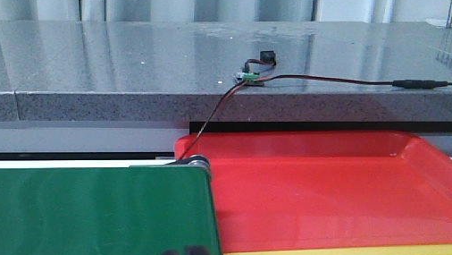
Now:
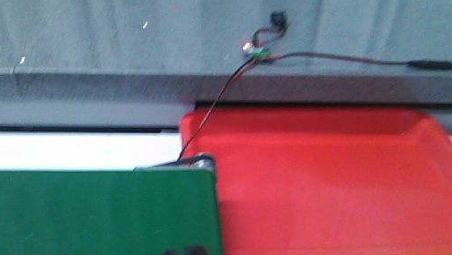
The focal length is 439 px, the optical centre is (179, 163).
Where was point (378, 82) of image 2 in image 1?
[366, 100]
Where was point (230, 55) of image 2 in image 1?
[222, 80]
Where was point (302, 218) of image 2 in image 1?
[300, 224]
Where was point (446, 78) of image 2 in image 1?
[432, 95]
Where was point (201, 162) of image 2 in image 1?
[195, 161]
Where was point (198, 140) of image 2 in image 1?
hidden
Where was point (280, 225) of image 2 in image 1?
[279, 230]
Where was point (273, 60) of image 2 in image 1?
[264, 82]
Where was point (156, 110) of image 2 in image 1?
[152, 133]
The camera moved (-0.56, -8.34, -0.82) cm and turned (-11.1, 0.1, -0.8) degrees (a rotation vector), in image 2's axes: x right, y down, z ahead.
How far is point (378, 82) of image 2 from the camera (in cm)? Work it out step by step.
In image 1: (366, 100)
Lens distortion: small
Corrected for the turn = (366, 100) rotated by (11.1, -0.1, 0.8) degrees = (376, 12)
Disparity in y = 12 − 82 = -70 px
Pixels from centre = 12 − 163 = -151 px
Depth = (focal length × move down − pixels from centre × move ahead) ÷ disparity = (439 × (-8.34) − (-151) × (-0.82)) ÷ (-70) = (-3661.26 − 123.82) ÷ (-70) = -3785.08 ÷ (-70) = 54.1 cm
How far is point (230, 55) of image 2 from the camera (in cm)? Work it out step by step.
In image 1: (222, 80)
Lens distortion: small
Corrected for the turn = (222, 80) rotated by (11.1, -0.1, 0.8) degrees = (226, -12)
Disparity in y = -12 − 55 = -67 px
Pixels from centre = -12 − 163 = -175 px
Depth = (focal length × move down − pixels from centre × move ahead) ÷ disparity = (439 × (-8.34) − (-175) × (-0.82)) ÷ (-67) = (-3661.26 − 143.5) ÷ (-67) = -3804.76 ÷ (-67) = 56.8 cm
